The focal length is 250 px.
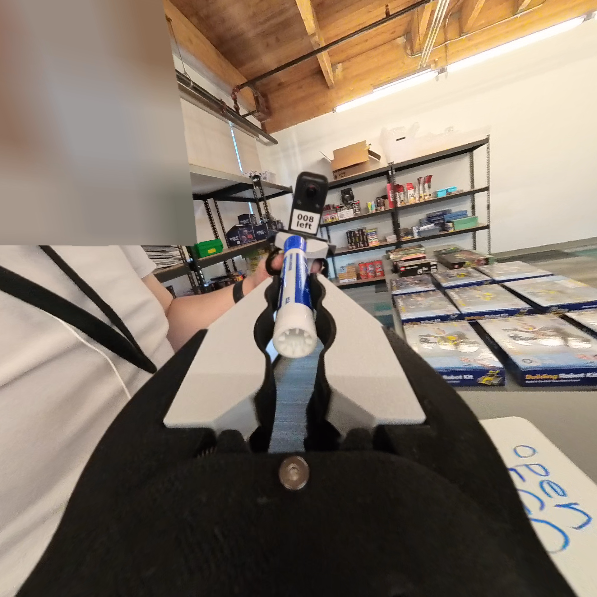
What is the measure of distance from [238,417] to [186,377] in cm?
2.1

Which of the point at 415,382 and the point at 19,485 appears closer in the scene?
the point at 415,382

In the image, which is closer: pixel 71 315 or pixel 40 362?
pixel 40 362

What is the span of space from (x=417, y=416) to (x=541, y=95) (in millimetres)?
5421

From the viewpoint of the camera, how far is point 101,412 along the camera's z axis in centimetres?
22.2

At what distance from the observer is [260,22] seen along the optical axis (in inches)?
110.14

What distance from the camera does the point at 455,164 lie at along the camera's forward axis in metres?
3.899

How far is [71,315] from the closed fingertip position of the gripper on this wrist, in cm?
20.1

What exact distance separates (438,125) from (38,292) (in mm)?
5024

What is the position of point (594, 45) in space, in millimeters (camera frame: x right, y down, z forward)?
(3700, -3153, 3126)

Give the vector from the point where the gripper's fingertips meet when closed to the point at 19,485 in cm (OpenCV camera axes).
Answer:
(-18.5, 13.8, 1.4)

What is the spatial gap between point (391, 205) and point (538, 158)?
212.4cm

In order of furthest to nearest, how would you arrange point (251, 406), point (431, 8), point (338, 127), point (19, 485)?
point (338, 127) > point (431, 8) > point (19, 485) > point (251, 406)

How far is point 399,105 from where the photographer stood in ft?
12.590

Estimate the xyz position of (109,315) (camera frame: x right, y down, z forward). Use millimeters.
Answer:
(-190, 17, 252)

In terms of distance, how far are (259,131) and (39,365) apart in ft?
14.362

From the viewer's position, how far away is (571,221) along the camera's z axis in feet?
12.321

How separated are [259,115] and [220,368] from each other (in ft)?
17.047

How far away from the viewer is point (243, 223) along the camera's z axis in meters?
3.093

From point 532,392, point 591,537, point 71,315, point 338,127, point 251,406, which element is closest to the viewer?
point 251,406

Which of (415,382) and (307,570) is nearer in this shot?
(307,570)

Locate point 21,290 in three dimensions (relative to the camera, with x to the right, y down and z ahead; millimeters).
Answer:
(-208, -6, 188)

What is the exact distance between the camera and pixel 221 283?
7.425ft

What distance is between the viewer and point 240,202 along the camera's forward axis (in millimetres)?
3422

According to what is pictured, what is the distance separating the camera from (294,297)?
116 mm

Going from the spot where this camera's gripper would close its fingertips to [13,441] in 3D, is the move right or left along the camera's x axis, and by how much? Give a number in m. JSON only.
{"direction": "left", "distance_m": 0.190}

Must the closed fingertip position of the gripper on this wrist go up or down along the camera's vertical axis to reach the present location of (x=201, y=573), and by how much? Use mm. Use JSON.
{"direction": "down", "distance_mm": 56}
